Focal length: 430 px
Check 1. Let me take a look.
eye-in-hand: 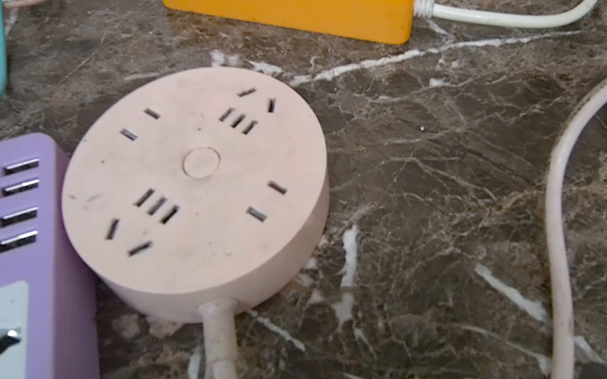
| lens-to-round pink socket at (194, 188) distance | 17.6 cm |
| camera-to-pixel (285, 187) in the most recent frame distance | 17.2 cm |
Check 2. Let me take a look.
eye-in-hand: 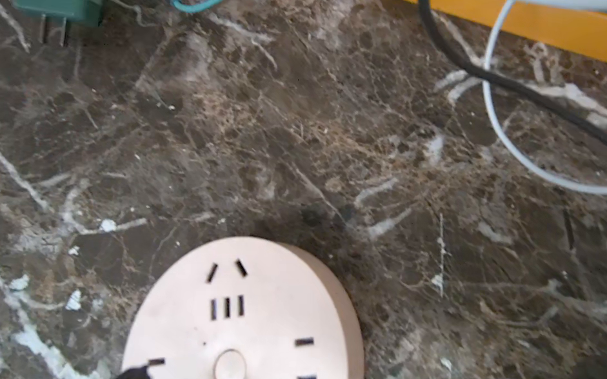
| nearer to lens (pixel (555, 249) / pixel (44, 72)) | pixel (555, 249) |
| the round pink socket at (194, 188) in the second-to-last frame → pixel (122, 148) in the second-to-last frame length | 3.8 cm |
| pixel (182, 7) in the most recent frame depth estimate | 26.8 cm |
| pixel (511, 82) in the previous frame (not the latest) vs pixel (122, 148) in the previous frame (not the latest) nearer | pixel (122, 148) in the previous frame (not the latest) |
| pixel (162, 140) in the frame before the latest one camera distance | 18.9 cm |
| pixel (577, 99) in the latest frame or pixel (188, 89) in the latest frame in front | pixel (577, 99) in the latest frame |
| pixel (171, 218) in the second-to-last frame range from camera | 17.0 cm |
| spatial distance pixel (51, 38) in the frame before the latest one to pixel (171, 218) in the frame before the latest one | 16.7 cm |
